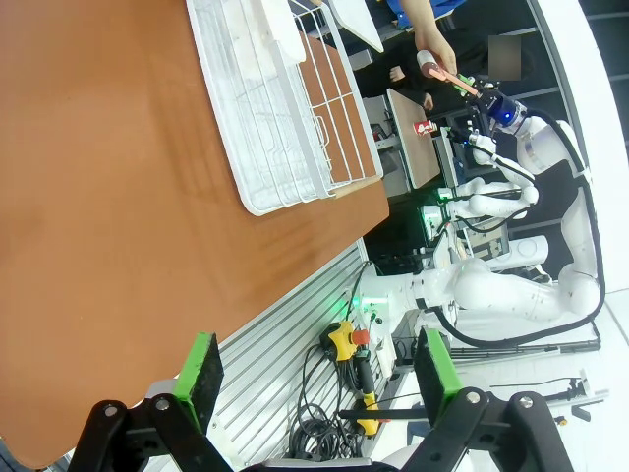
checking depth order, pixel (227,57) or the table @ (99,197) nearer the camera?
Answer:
the table @ (99,197)
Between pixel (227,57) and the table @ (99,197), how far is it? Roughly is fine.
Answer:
37 centimetres
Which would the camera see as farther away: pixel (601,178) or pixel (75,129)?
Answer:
pixel (601,178)
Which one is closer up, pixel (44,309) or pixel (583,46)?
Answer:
pixel (44,309)
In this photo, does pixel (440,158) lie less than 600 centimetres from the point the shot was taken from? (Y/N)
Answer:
Y
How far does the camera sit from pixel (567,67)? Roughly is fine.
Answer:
232 centimetres
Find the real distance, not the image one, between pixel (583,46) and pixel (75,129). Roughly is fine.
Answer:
363 centimetres
